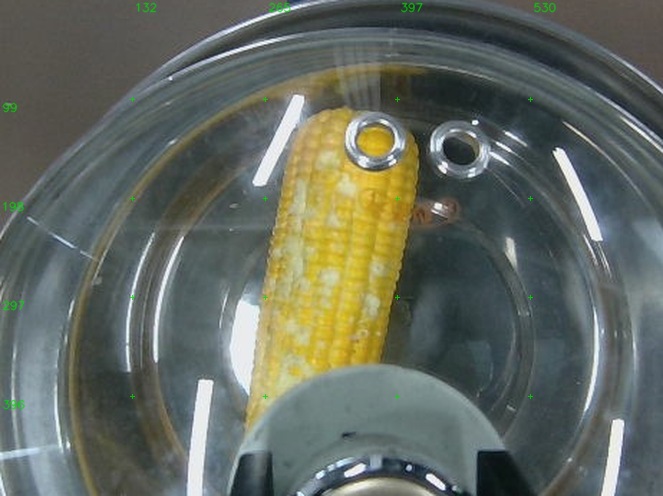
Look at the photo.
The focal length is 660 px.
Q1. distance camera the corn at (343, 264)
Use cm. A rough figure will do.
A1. 23

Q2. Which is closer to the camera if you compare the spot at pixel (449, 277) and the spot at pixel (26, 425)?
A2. spot at pixel (26, 425)

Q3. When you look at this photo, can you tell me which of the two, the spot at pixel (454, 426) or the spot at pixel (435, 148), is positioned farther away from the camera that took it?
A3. spot at pixel (435, 148)

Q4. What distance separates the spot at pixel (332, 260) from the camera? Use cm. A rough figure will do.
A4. 23

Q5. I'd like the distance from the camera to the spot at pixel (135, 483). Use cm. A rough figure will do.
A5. 23

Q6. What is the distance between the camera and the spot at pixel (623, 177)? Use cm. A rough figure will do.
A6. 21

